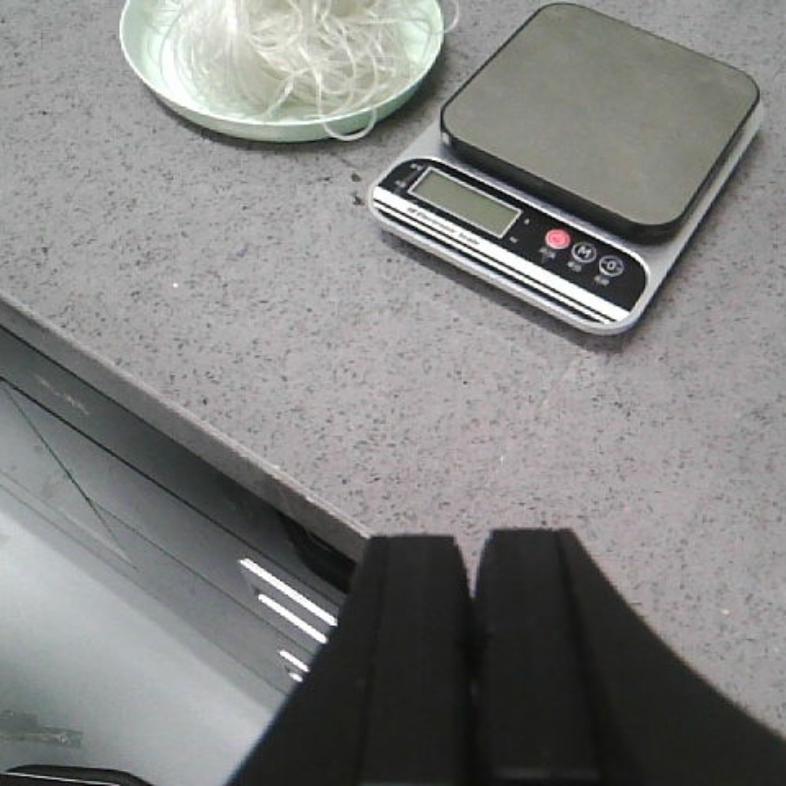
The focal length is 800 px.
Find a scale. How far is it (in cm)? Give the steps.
Pixel: (565, 176)
Edge pixels: (461, 87), (694, 230)
Apparent span = sqrt((694 - 461)^2 + (230 - 87)^2) = 273 px
True span ≈ 14.2 cm
Distance = focal length * true span / apparent span = 800 * 14.2 / 273 = 41.6 cm
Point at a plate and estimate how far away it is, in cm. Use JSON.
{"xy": [140, 28], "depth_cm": 46.6}
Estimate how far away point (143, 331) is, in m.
0.369
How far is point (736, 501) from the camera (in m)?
0.348
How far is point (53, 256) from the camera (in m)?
0.389
